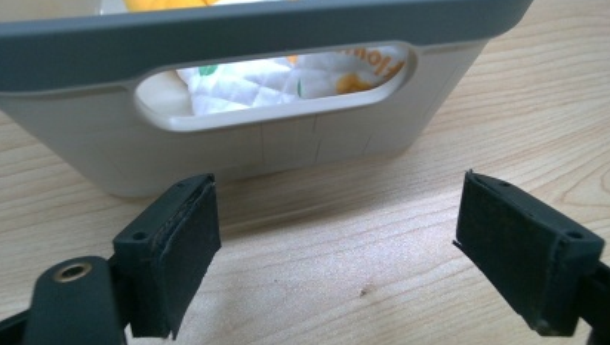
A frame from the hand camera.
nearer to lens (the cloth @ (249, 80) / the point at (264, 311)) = point at (264, 311)
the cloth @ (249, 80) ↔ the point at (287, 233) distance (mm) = 72
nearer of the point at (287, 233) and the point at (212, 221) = point at (212, 221)
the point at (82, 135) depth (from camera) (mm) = 99
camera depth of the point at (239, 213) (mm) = 147
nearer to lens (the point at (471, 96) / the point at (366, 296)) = point at (366, 296)
